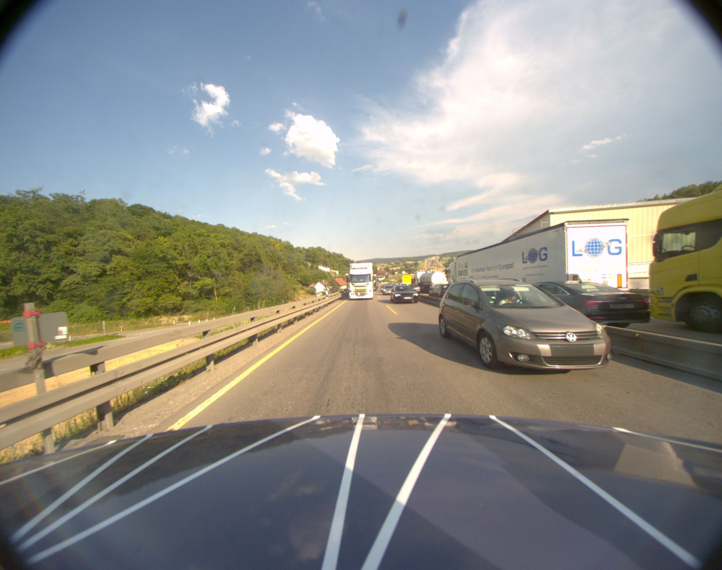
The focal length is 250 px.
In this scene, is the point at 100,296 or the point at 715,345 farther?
the point at 100,296

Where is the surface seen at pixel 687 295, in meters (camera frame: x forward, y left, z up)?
(6.82, -8.74, -0.19)

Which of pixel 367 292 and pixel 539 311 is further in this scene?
pixel 367 292

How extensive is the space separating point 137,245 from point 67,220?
2180 cm

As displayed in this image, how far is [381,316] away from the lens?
522 inches

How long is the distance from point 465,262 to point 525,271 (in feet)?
27.8

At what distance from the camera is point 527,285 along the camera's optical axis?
13.4m

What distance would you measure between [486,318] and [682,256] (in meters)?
7.81

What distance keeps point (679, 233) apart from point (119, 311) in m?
85.2

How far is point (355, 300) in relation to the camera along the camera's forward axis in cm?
2660

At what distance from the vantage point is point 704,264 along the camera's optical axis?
650 centimetres

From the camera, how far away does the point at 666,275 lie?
7.33 meters

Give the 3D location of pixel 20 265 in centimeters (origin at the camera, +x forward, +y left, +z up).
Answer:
(5157, 6950, 462)

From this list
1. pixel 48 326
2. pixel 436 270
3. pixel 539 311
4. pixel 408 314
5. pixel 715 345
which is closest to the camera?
pixel 539 311

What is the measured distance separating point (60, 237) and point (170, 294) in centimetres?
2703

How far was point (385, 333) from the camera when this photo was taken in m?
8.43

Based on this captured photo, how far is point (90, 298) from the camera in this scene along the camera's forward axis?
58381 millimetres

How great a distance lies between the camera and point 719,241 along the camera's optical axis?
6.16 m

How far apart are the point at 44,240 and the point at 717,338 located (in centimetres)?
9211

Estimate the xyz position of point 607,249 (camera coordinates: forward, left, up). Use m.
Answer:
(10.75, -10.40, 1.61)

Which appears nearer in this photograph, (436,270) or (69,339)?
(436,270)

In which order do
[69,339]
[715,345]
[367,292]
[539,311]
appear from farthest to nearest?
1. [69,339]
2. [367,292]
3. [715,345]
4. [539,311]

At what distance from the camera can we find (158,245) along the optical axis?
6137 cm
